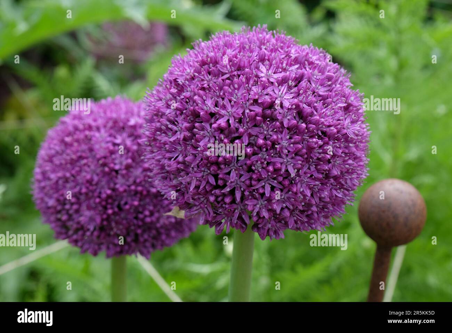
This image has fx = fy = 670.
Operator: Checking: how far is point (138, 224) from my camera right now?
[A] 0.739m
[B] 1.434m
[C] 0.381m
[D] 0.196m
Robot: C
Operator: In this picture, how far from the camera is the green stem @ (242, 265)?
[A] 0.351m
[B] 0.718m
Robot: A
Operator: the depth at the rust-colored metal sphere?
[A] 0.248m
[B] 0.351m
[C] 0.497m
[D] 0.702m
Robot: B
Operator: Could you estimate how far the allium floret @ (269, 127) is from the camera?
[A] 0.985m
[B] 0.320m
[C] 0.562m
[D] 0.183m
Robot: B
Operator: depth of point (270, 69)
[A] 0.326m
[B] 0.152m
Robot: A
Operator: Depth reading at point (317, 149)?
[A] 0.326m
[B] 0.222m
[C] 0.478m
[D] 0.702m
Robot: A
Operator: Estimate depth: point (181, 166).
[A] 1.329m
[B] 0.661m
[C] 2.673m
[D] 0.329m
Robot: D
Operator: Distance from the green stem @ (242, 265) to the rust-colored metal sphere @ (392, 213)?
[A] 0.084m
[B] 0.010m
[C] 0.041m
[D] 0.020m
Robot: A
